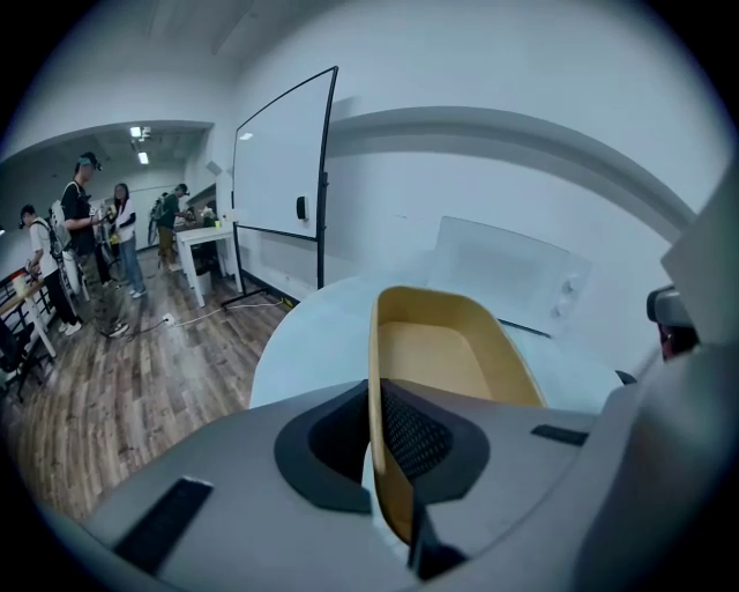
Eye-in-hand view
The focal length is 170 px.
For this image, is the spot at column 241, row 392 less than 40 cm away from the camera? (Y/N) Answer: N
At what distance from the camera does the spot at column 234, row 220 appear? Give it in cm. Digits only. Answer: 123.4
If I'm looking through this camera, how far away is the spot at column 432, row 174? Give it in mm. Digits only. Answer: 722
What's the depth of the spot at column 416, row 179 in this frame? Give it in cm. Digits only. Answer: 77.2
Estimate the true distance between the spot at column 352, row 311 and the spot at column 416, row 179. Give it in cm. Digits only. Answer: 75.5
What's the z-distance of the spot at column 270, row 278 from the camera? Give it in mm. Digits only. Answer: 1734
